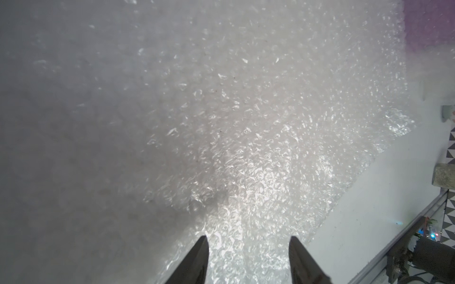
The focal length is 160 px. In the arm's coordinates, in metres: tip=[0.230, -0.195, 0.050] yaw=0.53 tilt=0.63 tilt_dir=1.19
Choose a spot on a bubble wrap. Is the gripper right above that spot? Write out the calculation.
Bubble wrap: at (192, 118)
Where the gripper would land: (213, 212)
Gap right in the picture ≈ -0.016 m
Gap up in the picture ≈ 0.066 m
Picture right, in the arm's axes = (cos(yaw), sin(yaw)) = (cos(0.53), sin(0.53)) = (0.863, 0.506)
Picture up, in the arm's axes = (-sin(yaw), cos(yaw)) = (-0.506, 0.863)
Move = gap right · picture right + gap up · picture up = -0.016 · (0.863, 0.506) + 0.066 · (-0.506, 0.863) = (-0.047, 0.049) m
New position = tip + move = (0.230, -0.195) + (-0.047, 0.049) = (0.183, -0.146) m
Distance to move = √((-0.047)² + 0.049²) = 0.068 m
Lined up (within 0.02 m)? 0.068 ≥ 0.02, so no
